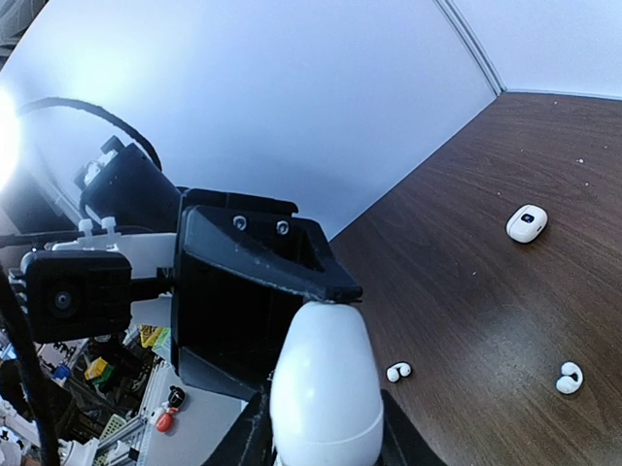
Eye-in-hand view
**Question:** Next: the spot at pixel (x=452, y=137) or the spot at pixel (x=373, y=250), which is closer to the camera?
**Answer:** the spot at pixel (x=373, y=250)

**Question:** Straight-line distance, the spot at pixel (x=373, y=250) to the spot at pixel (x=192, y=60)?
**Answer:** around 0.543 meters

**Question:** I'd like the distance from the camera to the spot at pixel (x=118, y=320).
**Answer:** around 0.119 meters

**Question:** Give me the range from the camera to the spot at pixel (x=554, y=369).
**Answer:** around 0.227 meters

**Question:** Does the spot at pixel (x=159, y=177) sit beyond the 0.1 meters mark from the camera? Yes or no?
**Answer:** yes

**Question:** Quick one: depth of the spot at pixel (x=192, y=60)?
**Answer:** around 0.607 meters

